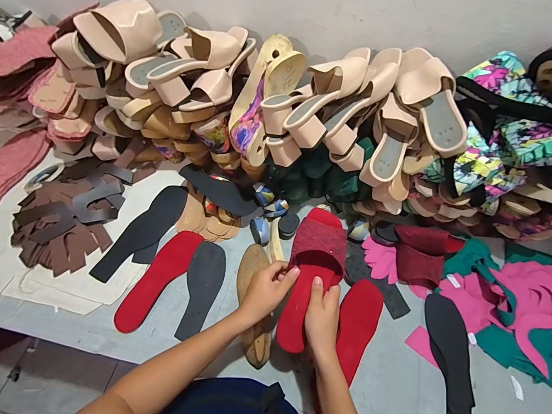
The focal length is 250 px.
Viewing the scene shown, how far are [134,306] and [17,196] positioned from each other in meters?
0.432

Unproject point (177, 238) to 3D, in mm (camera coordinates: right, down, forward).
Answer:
(-235, 75, 603)

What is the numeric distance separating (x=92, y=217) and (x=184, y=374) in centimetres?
44.4

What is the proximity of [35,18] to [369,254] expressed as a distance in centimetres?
103.0

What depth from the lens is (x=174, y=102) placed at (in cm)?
49.4

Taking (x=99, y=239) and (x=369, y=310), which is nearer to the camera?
(x=369, y=310)

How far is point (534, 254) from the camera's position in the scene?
649mm

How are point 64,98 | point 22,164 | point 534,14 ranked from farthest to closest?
point 22,164
point 64,98
point 534,14

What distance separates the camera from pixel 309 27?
0.533m

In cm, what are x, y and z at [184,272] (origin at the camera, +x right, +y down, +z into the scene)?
(-21.0, 15.0, 57.9)

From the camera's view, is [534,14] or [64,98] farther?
[64,98]

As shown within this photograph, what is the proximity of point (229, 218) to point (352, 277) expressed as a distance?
31.8 cm

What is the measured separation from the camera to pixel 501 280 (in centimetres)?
62.5

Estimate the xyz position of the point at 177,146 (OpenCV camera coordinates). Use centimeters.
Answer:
(-23.1, -14.3, 59.0)

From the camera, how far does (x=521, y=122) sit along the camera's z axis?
0.479 meters

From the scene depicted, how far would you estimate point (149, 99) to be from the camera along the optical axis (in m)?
0.514

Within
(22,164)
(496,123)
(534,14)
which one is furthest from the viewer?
(22,164)

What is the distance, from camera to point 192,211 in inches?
25.19

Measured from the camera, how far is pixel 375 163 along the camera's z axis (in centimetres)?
49.6

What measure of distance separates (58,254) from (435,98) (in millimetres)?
860

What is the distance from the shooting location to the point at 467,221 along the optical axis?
0.604 m

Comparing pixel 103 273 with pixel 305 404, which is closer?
pixel 305 404

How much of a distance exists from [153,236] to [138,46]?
39.9 centimetres
